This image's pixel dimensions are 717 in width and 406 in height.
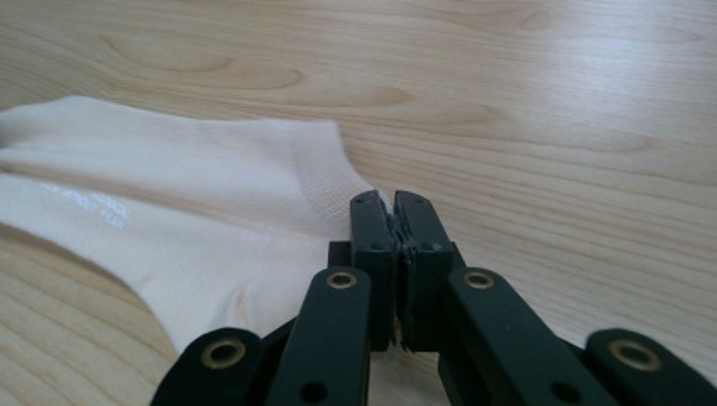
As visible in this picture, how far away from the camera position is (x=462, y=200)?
11.9 centimetres

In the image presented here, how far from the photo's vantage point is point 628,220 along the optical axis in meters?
0.107

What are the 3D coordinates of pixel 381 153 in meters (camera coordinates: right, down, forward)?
(0.009, -0.018, 0.134)

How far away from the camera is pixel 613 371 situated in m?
0.052

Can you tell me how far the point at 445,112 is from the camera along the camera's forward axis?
14.0 cm

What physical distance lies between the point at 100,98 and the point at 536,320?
21.0 centimetres

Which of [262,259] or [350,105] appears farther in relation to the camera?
[350,105]

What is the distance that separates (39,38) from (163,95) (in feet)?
0.405

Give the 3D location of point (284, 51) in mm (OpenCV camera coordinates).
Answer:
(-35, -72, 175)

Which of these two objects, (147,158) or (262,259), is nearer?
(262,259)

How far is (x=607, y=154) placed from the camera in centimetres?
11.9

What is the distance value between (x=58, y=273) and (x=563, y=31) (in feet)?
0.711

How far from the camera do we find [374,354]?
95mm

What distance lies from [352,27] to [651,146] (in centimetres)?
13.2

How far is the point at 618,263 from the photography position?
0.332 ft

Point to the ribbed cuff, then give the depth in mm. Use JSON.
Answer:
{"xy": [323, 175], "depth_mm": 123}

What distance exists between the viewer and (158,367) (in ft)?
0.350

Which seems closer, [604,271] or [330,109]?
[604,271]
